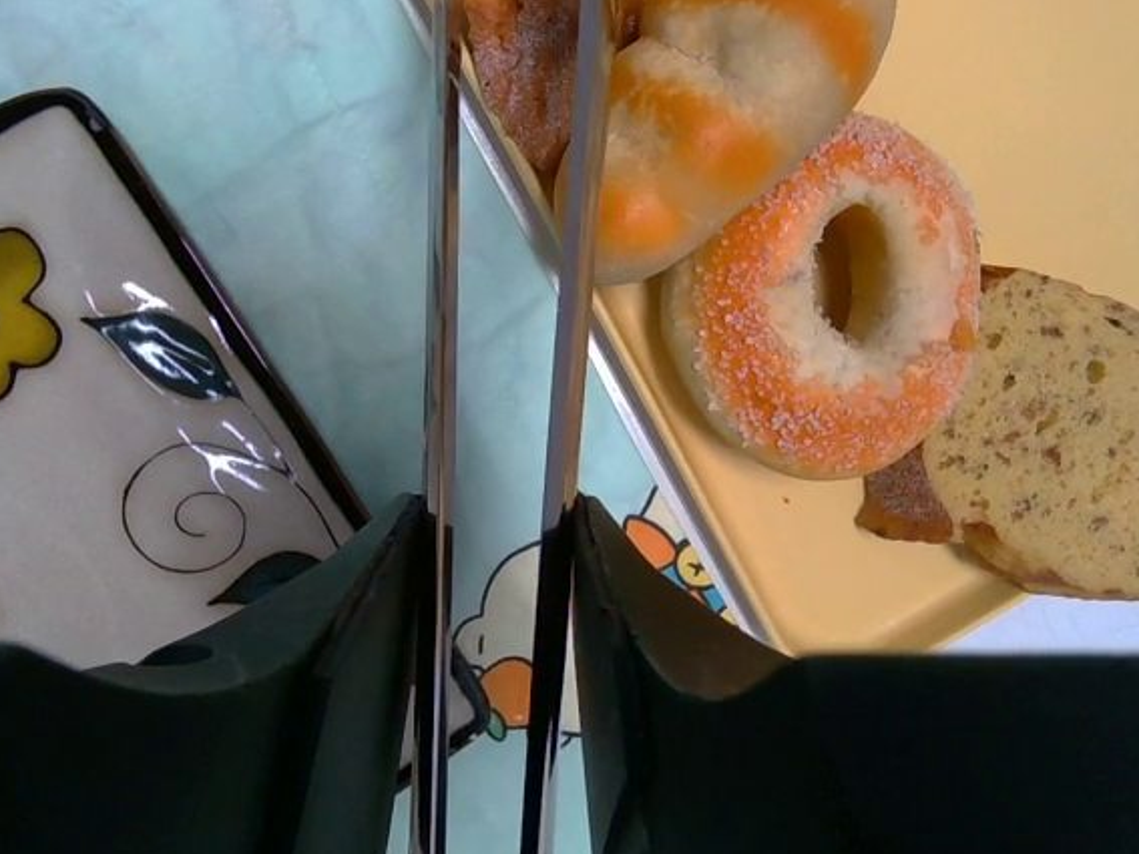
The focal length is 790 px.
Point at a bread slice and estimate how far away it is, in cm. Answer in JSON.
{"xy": [1049, 461], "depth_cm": 22.5}
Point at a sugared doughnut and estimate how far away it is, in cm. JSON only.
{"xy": [822, 400], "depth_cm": 20.0}
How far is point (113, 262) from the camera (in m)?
0.202
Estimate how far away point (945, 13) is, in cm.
22.8
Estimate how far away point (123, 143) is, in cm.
19.5
